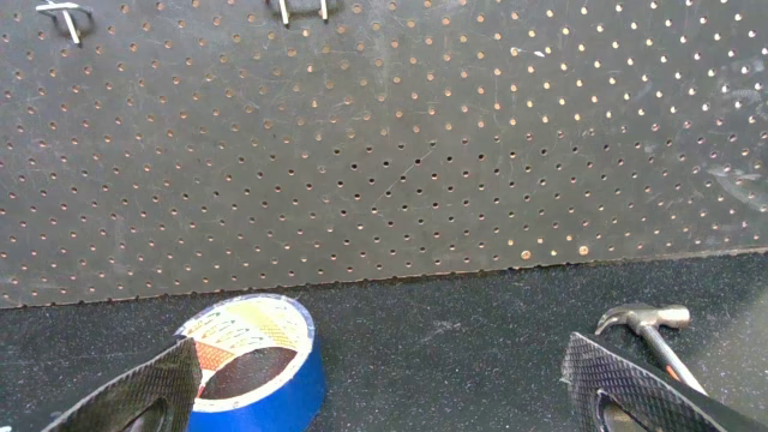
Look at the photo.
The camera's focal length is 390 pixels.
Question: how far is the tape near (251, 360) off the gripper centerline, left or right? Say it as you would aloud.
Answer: four inches to the left

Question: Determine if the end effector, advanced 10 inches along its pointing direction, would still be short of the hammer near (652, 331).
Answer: no

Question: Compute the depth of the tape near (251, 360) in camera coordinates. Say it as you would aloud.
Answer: eleven inches

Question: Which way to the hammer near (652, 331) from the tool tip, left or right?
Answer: right

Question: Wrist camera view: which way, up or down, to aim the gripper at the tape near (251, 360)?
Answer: down

